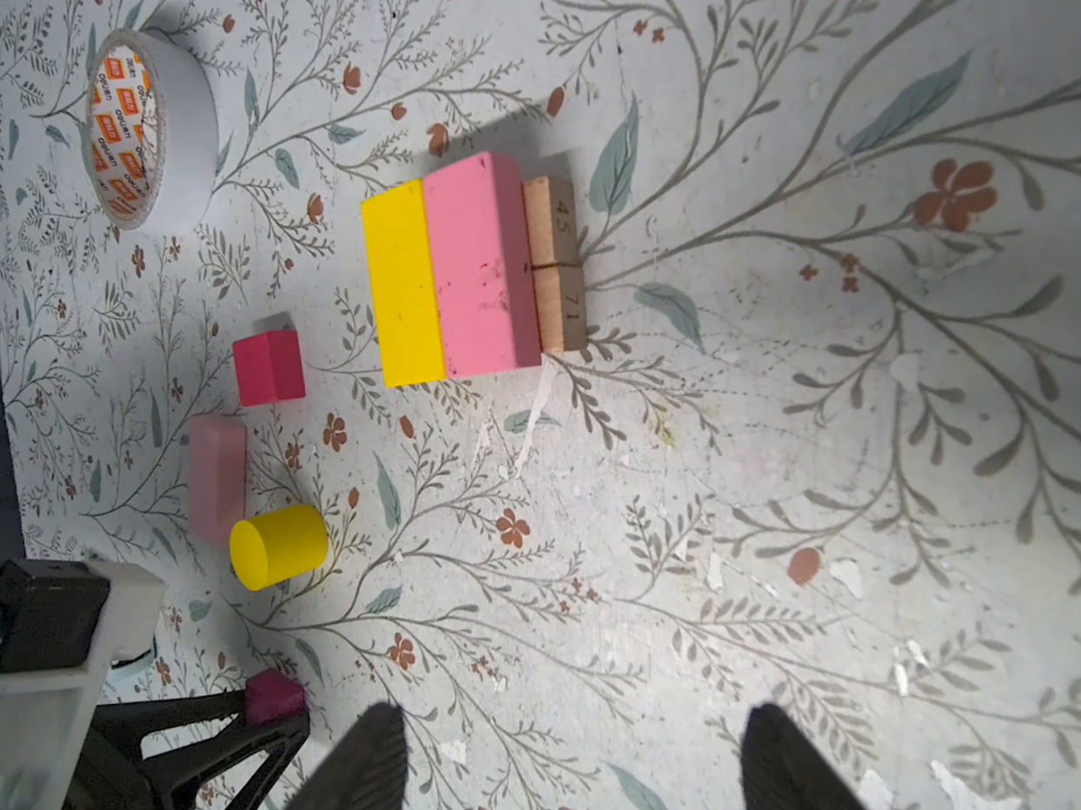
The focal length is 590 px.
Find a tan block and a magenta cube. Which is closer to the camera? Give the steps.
Tan block: pixel (562, 315), depth ~ 18.0 cm
Magenta cube: pixel (266, 355), depth ~ 26.4 cm
Comparison: 18.0 < 26.4
Closer to the camera: tan block
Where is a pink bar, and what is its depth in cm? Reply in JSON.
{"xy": [475, 195], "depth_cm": 17.4}
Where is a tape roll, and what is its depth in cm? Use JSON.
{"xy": [173, 162], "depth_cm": 28.2}
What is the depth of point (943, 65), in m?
0.134
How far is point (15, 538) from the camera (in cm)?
57.2
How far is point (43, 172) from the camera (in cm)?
41.5
